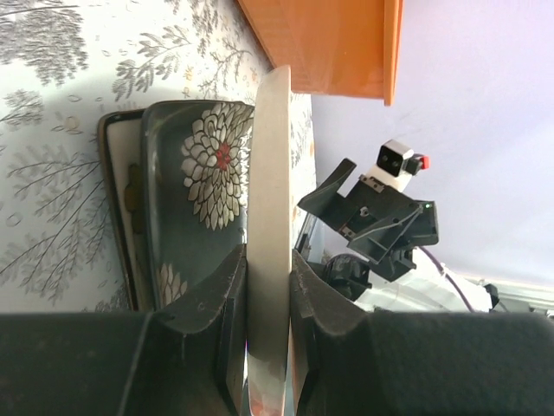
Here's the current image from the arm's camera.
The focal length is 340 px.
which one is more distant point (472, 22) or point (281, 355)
point (472, 22)
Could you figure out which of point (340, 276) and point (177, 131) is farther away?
point (340, 276)
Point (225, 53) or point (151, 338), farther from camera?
point (225, 53)
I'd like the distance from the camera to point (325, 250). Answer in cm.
approx. 106.7 cm
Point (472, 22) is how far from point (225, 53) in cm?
approx. 49.5 cm
